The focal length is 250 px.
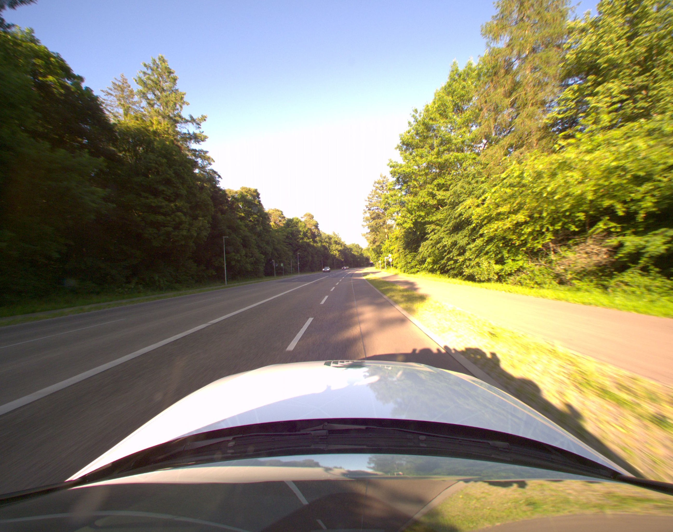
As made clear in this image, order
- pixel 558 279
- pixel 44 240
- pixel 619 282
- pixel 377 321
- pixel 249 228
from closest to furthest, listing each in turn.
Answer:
1. pixel 377 321
2. pixel 619 282
3. pixel 558 279
4. pixel 44 240
5. pixel 249 228

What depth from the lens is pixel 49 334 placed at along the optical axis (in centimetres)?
661

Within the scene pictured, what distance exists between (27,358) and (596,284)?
17.8 metres

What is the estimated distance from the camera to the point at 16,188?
32.4 feet

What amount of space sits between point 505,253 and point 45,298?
25963 millimetres

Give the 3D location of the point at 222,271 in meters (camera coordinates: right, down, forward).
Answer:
(-14.38, 0.83, 30.62)

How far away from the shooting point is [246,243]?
127 feet

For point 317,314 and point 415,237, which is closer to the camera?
point 317,314

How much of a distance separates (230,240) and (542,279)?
2953 cm

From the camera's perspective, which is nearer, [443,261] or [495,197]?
[495,197]

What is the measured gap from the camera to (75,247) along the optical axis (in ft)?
54.6

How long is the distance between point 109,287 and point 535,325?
76.4 feet

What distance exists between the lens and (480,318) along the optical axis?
7.03m

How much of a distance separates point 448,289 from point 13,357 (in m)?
15.8

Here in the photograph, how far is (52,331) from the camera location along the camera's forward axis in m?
6.90

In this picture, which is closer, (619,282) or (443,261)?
(619,282)

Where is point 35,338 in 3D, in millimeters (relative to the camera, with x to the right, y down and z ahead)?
(-7388, 1768, 6088)

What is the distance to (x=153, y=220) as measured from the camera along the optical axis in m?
18.2

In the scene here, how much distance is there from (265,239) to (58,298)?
33187 millimetres

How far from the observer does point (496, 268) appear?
15.2 metres

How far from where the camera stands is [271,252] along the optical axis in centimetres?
4900

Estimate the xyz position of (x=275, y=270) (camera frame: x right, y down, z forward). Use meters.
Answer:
(-15.19, 1.43, 58.27)

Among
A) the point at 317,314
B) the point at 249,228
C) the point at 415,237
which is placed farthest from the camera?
the point at 249,228
